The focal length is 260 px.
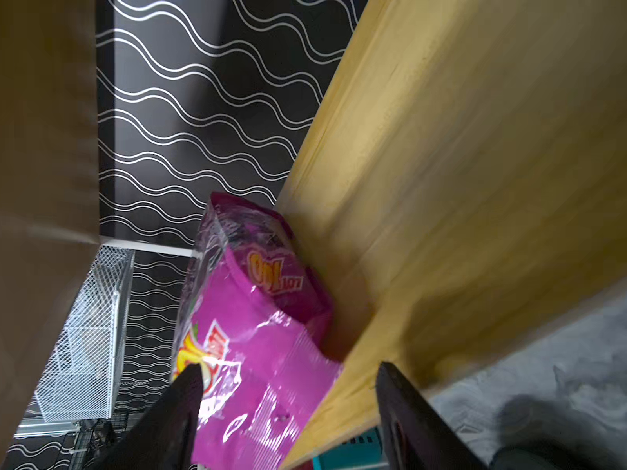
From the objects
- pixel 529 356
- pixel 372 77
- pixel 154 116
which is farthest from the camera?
pixel 154 116

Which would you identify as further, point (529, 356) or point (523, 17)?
point (529, 356)

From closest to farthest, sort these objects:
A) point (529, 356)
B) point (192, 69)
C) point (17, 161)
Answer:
point (17, 161) → point (529, 356) → point (192, 69)

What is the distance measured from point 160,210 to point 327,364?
39.0 centimetres

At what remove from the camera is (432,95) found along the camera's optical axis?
11.8 centimetres

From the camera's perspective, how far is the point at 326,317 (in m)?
0.15

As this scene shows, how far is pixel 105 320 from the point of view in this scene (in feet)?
1.05

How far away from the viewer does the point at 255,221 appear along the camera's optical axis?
0.18 metres

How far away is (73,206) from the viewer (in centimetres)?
17.7

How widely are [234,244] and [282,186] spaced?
0.918 feet

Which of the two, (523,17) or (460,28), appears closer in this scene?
(523,17)

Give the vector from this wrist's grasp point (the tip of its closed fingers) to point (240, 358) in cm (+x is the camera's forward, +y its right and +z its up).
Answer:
(4.2, -2.9, -1.3)

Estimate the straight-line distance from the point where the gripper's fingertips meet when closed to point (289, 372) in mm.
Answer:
36

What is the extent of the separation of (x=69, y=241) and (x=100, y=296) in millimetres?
158

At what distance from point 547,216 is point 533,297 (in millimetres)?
21

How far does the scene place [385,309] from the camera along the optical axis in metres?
0.12

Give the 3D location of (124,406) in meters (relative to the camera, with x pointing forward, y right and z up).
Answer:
(0.772, -0.585, -0.498)

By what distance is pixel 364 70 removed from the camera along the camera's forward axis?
0.17m

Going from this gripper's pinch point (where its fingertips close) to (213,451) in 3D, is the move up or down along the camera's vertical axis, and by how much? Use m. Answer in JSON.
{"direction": "down", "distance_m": 0.072}

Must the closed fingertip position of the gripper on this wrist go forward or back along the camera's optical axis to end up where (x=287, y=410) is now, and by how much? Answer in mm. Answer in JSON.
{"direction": "forward", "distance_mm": 43}

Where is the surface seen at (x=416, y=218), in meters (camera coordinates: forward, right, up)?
(0.114, 0.042, 0.007)

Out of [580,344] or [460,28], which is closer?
[460,28]

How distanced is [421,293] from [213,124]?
1.083ft

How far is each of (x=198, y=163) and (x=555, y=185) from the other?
1.249 feet

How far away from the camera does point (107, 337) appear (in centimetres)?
34.1

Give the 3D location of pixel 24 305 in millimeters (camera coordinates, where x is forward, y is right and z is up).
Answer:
(135, -164, -38)

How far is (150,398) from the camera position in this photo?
2.602ft
